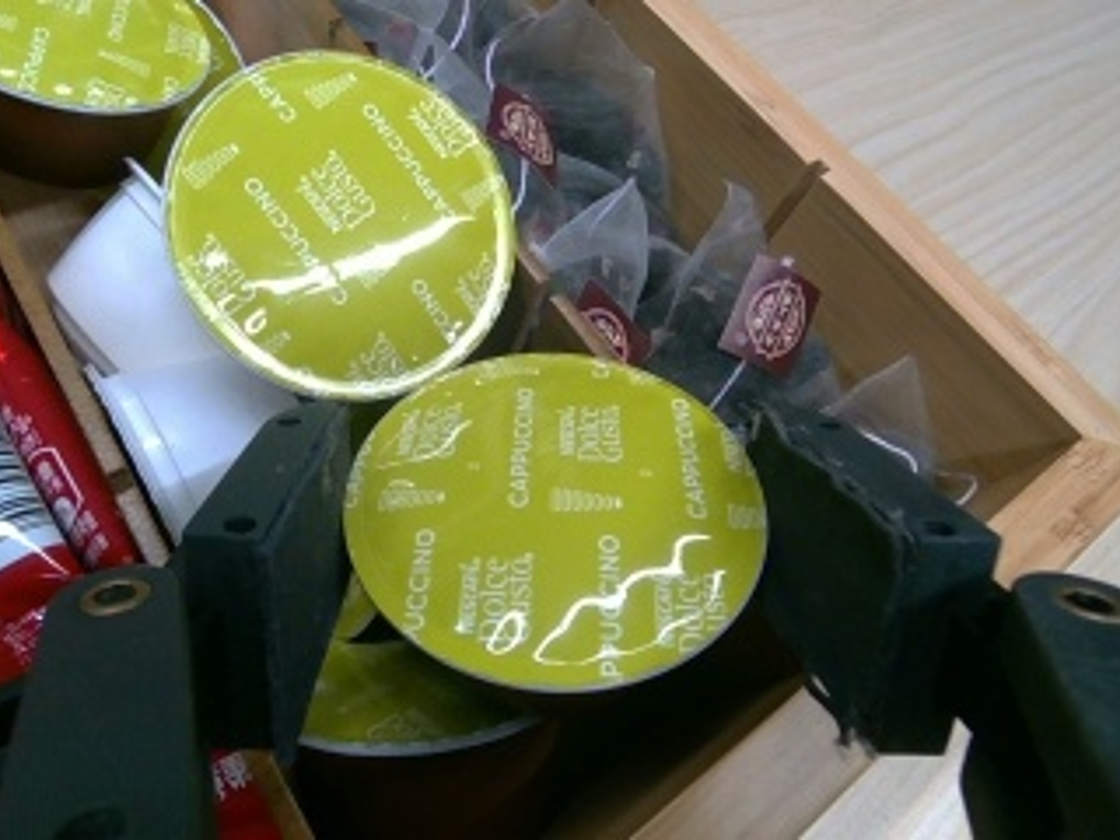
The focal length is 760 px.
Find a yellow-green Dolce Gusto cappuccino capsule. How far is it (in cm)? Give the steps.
Location: (558, 512)
Opposite edges: (348, 523), (764, 523)
Size in pixels = 764 - 348 = 416 px
Physical size ~ 4.5 cm
Depth = focal length * physical size / size in pixels = 760 * 4.5 / 416 = 8.2 cm
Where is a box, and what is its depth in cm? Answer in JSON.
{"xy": [726, 740], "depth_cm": 9.9}
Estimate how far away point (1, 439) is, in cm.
10.1
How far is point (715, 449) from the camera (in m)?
0.088
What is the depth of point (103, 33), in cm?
14.4
